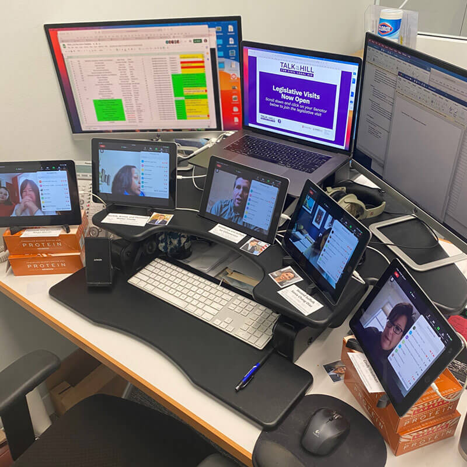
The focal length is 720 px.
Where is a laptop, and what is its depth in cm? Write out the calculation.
Pixel: (293, 113)
Opposite edges: (254, 167), (335, 53)
Size in pixels = sqrt((335 - 254)**2 + (167 - 53)**2) = 140 px
Physical size ~ 36.5 cm
Distance = focal length * physical size / size in pixels = 720 * 36.5 / 140 = 187.7 cm
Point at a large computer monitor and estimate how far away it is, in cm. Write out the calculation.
Pixel: (149, 76)
Opposite edges: (56, 72), (239, 77)
Size in pixels = sqrt((239 - 56)**2 + (77 - 72)**2) = 183 px
Physical size ~ 52.2 cm
Distance = focal length * physical size / size in pixels = 720 * 52.2 / 183 = 205.4 cm
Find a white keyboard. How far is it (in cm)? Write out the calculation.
Pixel: (207, 302)
Opposite edges: (140, 270), (271, 332)
Size in pixels = sqrt((271 - 140)**2 + (332 - 270)**2) = 145 px
Physical size ~ 35.4 cm
Distance = focal length * physical size / size in pixels = 720 * 35.4 / 145 = 175.8 cm
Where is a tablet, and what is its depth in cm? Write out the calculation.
Pixel: (404, 336)
Opposite edges: (387, 267), (417, 399)
Size in pixels = sqrt((417 - 387)**2 + (399 - 267)**2) = 135 px
Physical size ~ 27.0 cm
Distance = focal length * physical size / size in pixels = 720 * 27.0 / 135 = 144.0 cm
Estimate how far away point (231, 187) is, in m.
1.777
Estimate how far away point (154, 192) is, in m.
1.869
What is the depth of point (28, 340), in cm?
225.1
